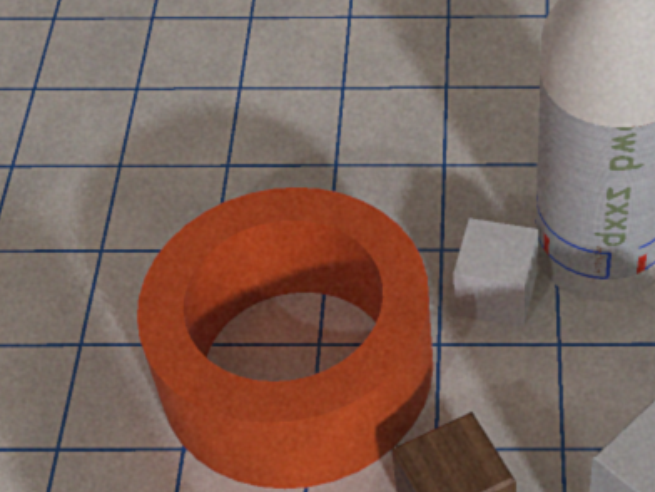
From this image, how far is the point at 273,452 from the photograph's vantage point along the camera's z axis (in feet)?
1.75

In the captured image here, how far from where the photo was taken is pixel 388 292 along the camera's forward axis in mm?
548

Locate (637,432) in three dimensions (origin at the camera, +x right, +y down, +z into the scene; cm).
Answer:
(10.3, 6.2, 46.9)

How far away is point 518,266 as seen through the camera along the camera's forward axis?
22.57 inches

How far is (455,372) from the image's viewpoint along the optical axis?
0.58 meters

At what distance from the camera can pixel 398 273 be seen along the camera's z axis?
55.3 centimetres

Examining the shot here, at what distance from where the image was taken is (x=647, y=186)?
54.0cm

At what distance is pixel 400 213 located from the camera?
0.64 metres

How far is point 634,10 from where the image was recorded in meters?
0.48

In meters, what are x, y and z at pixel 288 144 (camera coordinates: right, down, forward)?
(-0.018, -0.047, 0.667)

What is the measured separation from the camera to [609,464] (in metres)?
0.46
